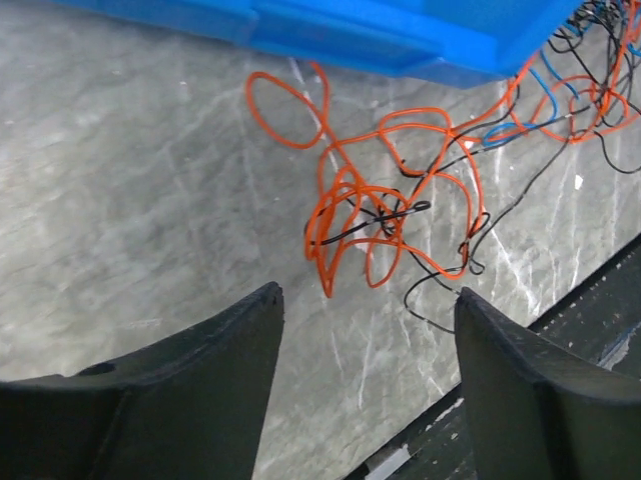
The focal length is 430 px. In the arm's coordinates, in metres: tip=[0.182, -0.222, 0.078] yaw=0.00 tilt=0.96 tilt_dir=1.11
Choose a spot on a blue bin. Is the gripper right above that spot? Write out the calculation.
Blue bin: at (451, 42)
Going straight down, the gripper lands at: (297, 270)
Gap right in the image ≈ 0.040 m
Gap up in the image ≈ 0.096 m
Image right, in the arm's axes = (cos(yaw), sin(yaw)) = (cos(0.00), sin(0.00)) = (1.000, 0.000)
Image up, in the arm's axes = (-sin(yaw), cos(yaw)) = (0.000, 1.000)
Move = gap right × image right + gap up × image up = 0.040 × (1.000, 0.000) + 0.096 × (0.000, 1.000) = (0.040, 0.096) m
Goal = tip + move = (0.182, -0.222) + (0.040, 0.096) = (0.222, -0.126) m
Length of the move = √(0.040² + 0.096²) = 0.104 m
Lined up (within 0.02 m)? 0.104 ≥ 0.02, so no
